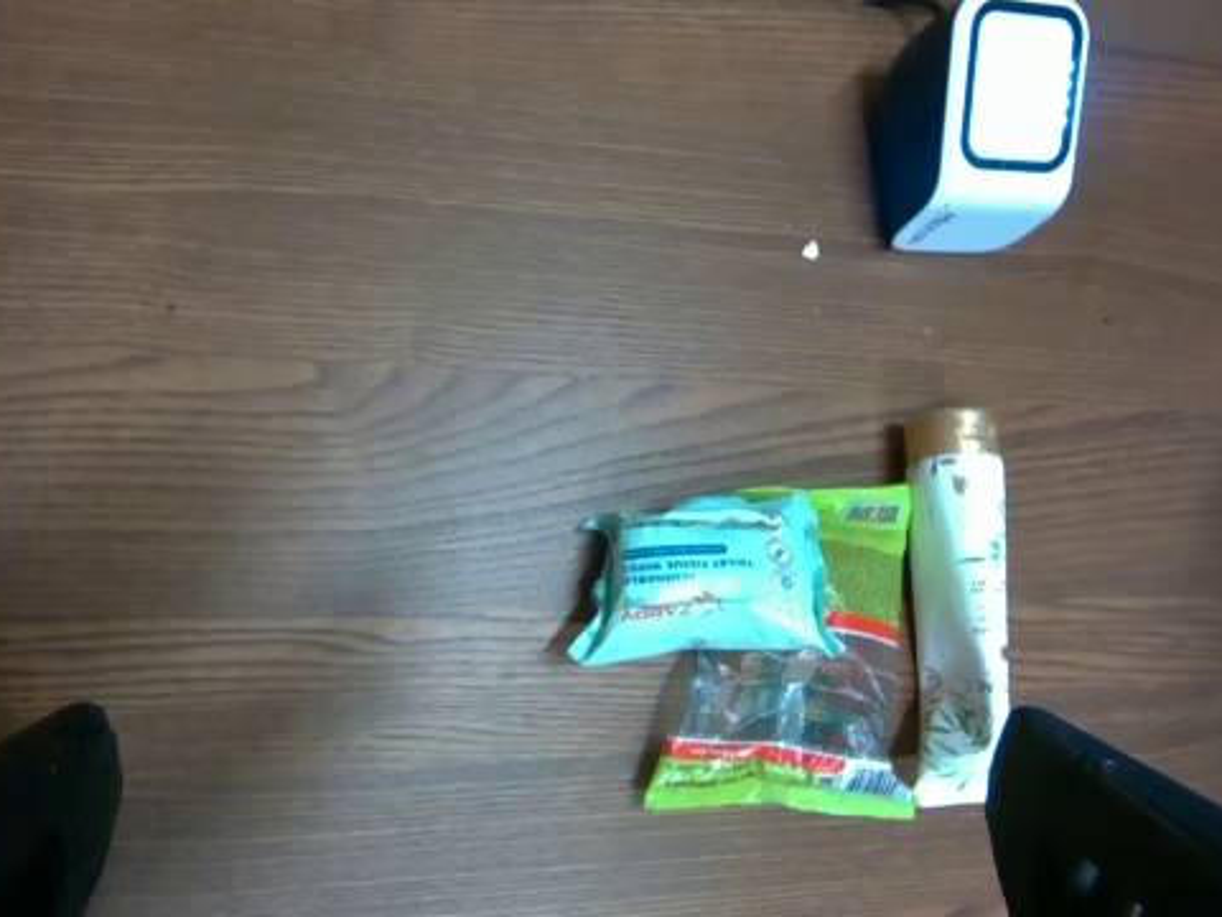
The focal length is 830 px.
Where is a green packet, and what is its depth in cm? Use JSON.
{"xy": [795, 714], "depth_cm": 40.9}
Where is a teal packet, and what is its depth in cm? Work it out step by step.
Location: (709, 584)
Edge pixels: (596, 583), (825, 572)
Apparent span = sqrt((825 - 596)**2 + (583 - 572)**2) = 229 px
Physical span ~ 10.9 cm
Depth = focal length * physical span / apparent span = 830 * 10.9 / 229 = 39.5 cm
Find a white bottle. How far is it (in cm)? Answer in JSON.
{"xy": [958, 475], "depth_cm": 43.4}
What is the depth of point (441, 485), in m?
0.41
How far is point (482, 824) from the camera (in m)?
0.40
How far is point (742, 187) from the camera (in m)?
0.48
